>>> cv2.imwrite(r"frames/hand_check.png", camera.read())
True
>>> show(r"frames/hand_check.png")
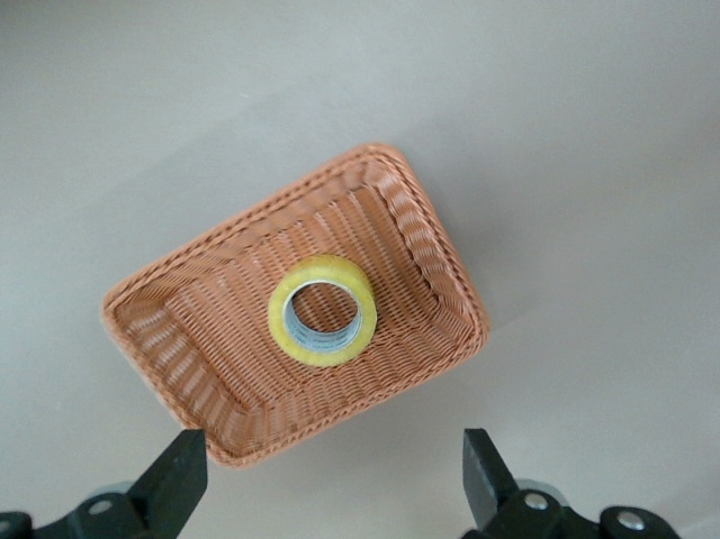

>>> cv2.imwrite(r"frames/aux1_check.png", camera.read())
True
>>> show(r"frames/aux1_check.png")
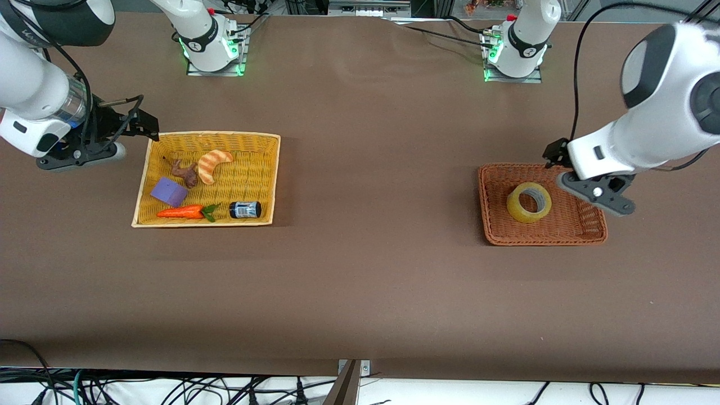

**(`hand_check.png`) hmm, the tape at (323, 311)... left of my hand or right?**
The answer is left.

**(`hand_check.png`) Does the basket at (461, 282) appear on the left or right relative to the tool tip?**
For the basket at (461, 282), it's right.

